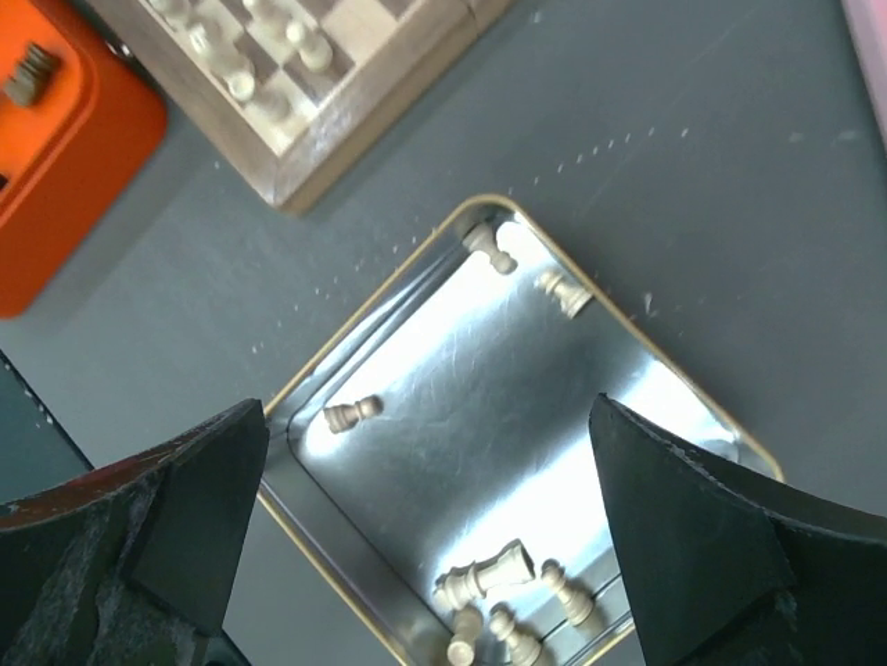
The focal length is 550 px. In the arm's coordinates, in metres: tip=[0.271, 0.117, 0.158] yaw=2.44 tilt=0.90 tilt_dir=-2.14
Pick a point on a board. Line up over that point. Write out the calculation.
Board: at (392, 45)
Where the gripper would land: (478, 378)
Gap right in the picture ≈ -0.042 m
Gap up in the picture ≈ 0.169 m
Picture right, in the arm's axes = (cos(yaw), sin(yaw)) = (cos(2.44), sin(2.44)) = (-0.764, 0.645)
Picture up, in the arm's axes = (-sin(yaw), cos(yaw)) = (-0.645, -0.764)
Move = gap right × picture right + gap up × picture up = -0.042 × (-0.764, 0.645) + 0.169 × (-0.645, -0.764) = (-0.077, -0.156) m
Target = tip + move = (0.271, 0.117) + (-0.077, -0.156) = (0.194, -0.039) m
Distance to move = √((-0.077)² + (-0.156)²) = 0.174 m
Lined up before moving (within 0.02 m)? 0.174 ≥ 0.02, so no
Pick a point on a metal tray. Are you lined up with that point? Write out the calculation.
Metal tray: at (476, 461)
Where the gripper would land: (478, 378)
Gap right in the picture ≈ -0.002 m
Gap up in the picture ≈ -0.045 m
Picture right, in the arm's axes = (cos(yaw), sin(yaw)) = (cos(2.44), sin(2.44)) = (-0.764, 0.645)
Picture up, in the arm's axes = (-sin(yaw), cos(yaw)) = (-0.645, -0.764)
Move = gap right × picture right + gap up × picture up = -0.002 × (-0.764, 0.645) + (-0.045) × (-0.645, -0.764) = (0.031, 0.033) m
Target = tip + move = (0.271, 0.117) + (0.031, 0.033) = (0.302, 0.150) m
Distance to move = √(0.031² + 0.033²) = 0.045 m
Lined up (within 0.02 m)? 0.045 ≥ 0.02, so no
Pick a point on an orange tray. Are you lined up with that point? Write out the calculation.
Orange tray: at (72, 149)
Where the gripper would land: (478, 378)
Gap right in the picture ≈ -0.212 m
Gap up in the picture ≈ 0.121 m
Picture right, in the arm's axes = (cos(yaw), sin(yaw)) = (cos(2.44), sin(2.44)) = (-0.764, 0.645)
Picture up, in the arm's axes = (-sin(yaw), cos(yaw)) = (-0.645, -0.764)
Move = gap right × picture right + gap up × picture up = -0.212 × (-0.764, 0.645) + 0.121 × (-0.645, -0.764) = (0.084, -0.229) m
Target = tip + move = (0.271, 0.117) + (0.084, -0.229) = (0.355, -0.112) m
Distance to move = √(0.084² + (-0.229)²) = 0.244 m
Lined up (within 0.02 m)? 0.244 ≥ 0.02, so no
